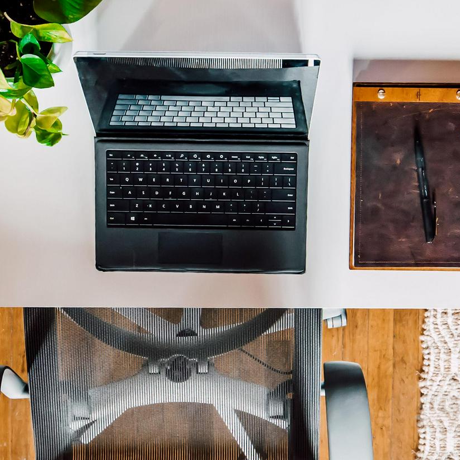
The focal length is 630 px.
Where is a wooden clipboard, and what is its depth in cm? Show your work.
Location: (399, 176)
Edges: (412, 268), (422, 84)
Span in pixels = √((422 − 412)² + (268 − 84)²) = 184 px
Real span ≈ 26.2 cm
Depth = focal length × real span / span in pixels = 630 × 26.2 / 184 = 89.7 cm
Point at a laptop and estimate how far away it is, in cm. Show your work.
Location: (200, 159)
Edges: (114, 52), (290, 272)
Span in pixels = √((290 − 114)² + (272 − 52)²) = 282 px
Real span ≈ 39.2 cm
Depth = focal length × real span / span in pixels = 630 × 39.2 / 282 = 87.6 cm
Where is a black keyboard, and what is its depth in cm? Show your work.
Location: (200, 189)
Edges: (106, 188), (295, 191)
Span in pixels = √((295 − 106)² + (191 − 188)²) = 189 px
Real span ≈ 26.5 cm
Depth = focal length × real span / span in pixels = 630 × 26.5 / 189 = 88.3 cm
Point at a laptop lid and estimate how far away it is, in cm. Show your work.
Location: (198, 92)
Edges: (82, 87), (314, 95)
Span in pixels = √((314 − 82)² + (95 − 87)²) = 232 px
Real span ≈ 31.2 cm
Depth = focal length × real span / span in pixels = 630 × 31.2 / 232 = 84.7 cm
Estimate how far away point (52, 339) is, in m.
0.960
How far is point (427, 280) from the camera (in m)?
0.926
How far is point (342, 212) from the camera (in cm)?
92.7
